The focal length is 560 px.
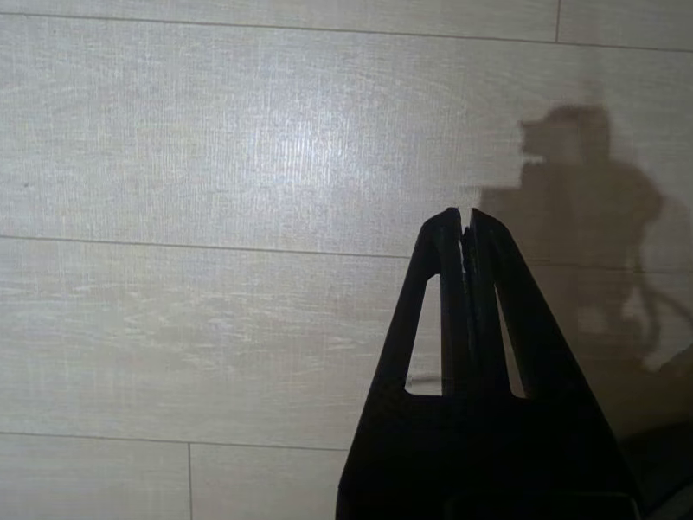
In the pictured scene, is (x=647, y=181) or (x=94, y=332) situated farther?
(x=94, y=332)

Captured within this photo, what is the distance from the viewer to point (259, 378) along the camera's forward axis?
1.831ft

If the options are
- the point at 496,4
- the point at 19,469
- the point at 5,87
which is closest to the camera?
the point at 496,4

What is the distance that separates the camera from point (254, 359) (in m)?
0.555

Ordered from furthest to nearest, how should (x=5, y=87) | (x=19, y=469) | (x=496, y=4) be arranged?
(x=19, y=469) > (x=5, y=87) > (x=496, y=4)

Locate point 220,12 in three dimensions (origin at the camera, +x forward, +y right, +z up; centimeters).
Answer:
(49.5, -10.7, 21.4)

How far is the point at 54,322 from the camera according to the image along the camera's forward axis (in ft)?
1.876

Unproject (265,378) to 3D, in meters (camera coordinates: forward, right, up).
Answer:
(0.557, -0.076, -0.114)

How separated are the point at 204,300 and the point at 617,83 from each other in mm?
424

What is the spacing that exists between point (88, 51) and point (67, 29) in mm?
24

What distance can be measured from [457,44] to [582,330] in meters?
0.287

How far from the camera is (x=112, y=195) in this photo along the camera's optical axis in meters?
0.539

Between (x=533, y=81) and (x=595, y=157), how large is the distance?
88 millimetres

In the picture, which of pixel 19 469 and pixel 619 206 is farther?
pixel 19 469

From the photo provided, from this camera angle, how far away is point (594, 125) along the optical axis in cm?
47.5

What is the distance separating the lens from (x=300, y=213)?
0.521 metres

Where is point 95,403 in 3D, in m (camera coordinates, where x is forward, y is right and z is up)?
(0.584, -0.243, -0.140)

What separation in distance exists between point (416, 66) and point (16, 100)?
35.7 cm

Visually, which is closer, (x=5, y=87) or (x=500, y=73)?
(x=500, y=73)

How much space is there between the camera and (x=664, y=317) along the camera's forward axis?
50.0 centimetres

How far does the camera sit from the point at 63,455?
1.966 feet

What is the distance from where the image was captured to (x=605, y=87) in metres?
0.467

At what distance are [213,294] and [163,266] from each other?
53 mm
